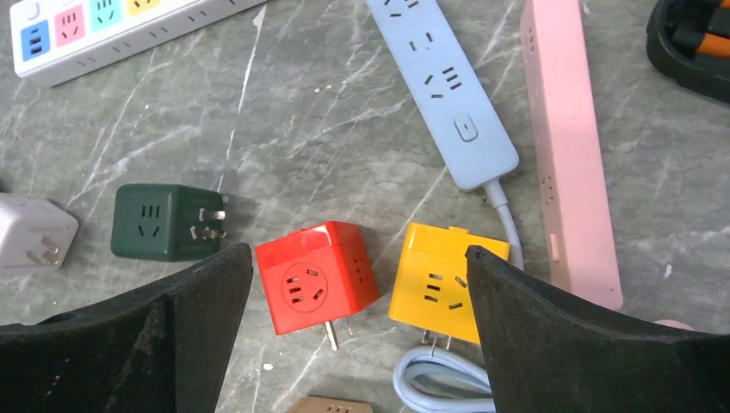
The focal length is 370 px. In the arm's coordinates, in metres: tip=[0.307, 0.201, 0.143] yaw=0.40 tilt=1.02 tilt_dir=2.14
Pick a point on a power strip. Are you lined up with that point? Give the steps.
Power strip: at (74, 34)
Where the gripper would land if lowered vertically: (397, 251)
Error right in the image ≈ -0.306 m
Error up in the image ≈ 0.199 m
Image right, in the arm's axes = (cos(yaw), sin(yaw)) = (cos(0.40), sin(0.40)) = (0.921, 0.389)
Image up, in the arm's axes = (-sin(yaw), cos(yaw)) = (-0.389, 0.921)
Move = error right * image right + error up * image up = -0.306 * (0.921, 0.389) + 0.199 * (-0.389, 0.921) = (-0.359, 0.064) m
Target = tip + move = (0.307, 0.201) + (-0.359, 0.064) = (-0.052, 0.265) m
Length of the move = sqrt((-0.359)^2 + 0.064^2) = 0.365 m
Lined up (within 0.02 m)? 0.365 >= 0.02, so no
